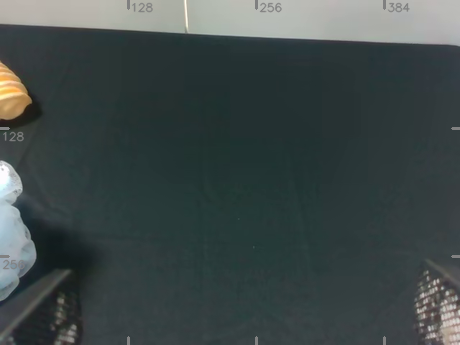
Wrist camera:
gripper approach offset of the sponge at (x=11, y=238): 0.202 m
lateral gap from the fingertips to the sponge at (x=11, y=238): 0.167 m left
